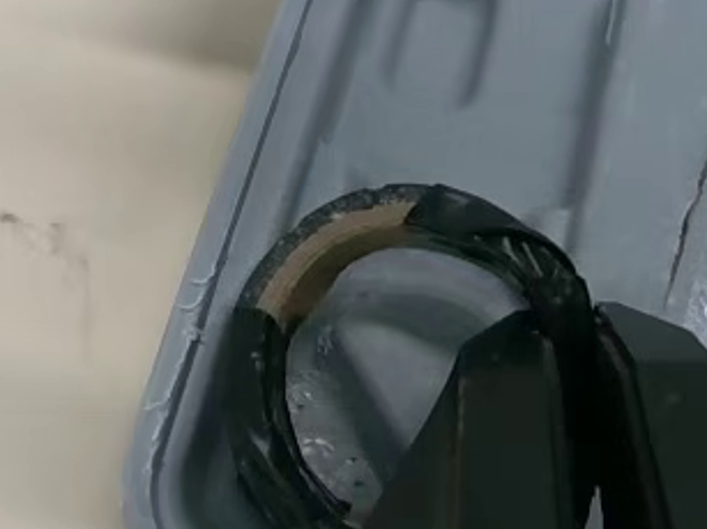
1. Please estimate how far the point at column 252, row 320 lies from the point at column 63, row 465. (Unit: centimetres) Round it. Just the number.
3
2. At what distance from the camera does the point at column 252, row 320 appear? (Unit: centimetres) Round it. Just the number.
11
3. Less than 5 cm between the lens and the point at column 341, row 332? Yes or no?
No.
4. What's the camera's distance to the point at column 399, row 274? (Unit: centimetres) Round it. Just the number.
11
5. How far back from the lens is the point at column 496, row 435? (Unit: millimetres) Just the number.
71
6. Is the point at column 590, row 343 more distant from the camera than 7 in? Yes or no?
No.
